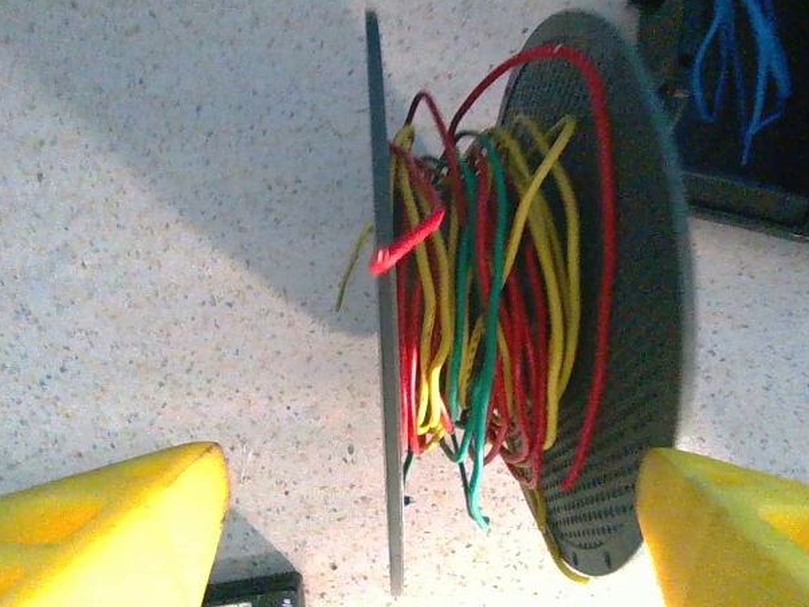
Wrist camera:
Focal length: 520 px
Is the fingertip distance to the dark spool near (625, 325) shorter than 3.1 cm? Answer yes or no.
No
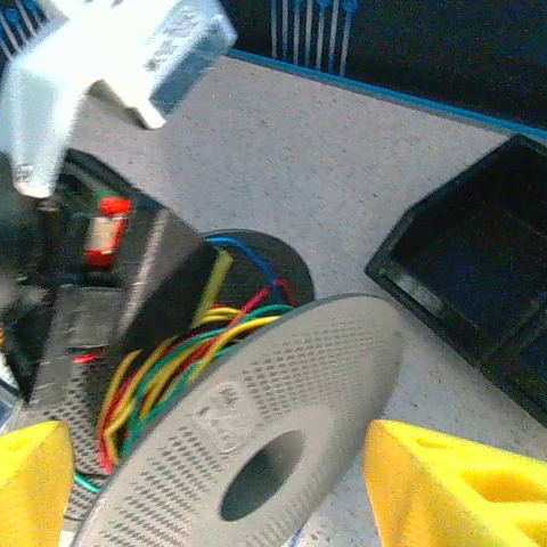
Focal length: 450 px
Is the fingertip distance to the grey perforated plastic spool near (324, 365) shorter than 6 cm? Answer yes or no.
No
